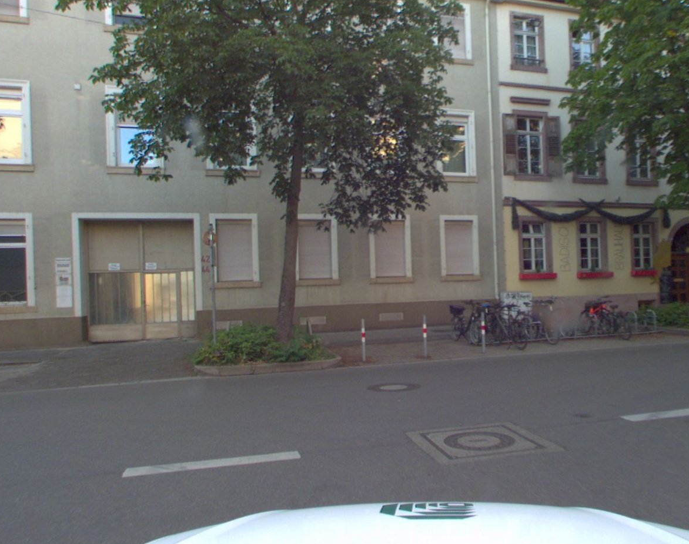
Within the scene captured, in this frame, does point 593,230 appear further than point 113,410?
Yes

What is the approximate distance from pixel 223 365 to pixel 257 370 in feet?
2.16

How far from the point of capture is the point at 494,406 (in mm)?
6883

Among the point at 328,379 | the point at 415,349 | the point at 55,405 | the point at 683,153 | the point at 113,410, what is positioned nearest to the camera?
the point at 113,410

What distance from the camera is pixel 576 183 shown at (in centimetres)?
2070

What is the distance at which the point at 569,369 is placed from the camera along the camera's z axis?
9.53 m

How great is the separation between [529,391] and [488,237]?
1273 cm

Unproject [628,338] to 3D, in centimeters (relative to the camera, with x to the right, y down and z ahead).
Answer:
(772, 176, 1447)

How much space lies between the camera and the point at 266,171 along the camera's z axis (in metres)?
18.6

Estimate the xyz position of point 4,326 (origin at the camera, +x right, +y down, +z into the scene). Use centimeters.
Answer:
(-922, 152, 1720)

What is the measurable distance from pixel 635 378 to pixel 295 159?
836cm

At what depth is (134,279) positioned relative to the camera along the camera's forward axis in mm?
18452

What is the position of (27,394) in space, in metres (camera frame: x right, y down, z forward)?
(-5.27, 2.07, 10.49)

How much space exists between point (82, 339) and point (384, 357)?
956cm

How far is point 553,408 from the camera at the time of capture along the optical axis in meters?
6.61

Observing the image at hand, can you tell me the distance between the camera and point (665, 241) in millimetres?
21215

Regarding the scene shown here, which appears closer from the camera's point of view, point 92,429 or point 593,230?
point 92,429

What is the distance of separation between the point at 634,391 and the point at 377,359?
6286 millimetres

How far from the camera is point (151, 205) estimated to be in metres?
17.9

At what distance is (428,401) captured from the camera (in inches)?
296

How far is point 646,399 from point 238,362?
7.87 m

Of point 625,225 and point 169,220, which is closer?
point 169,220

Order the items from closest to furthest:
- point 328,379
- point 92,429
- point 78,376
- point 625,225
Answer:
point 92,429
point 328,379
point 78,376
point 625,225
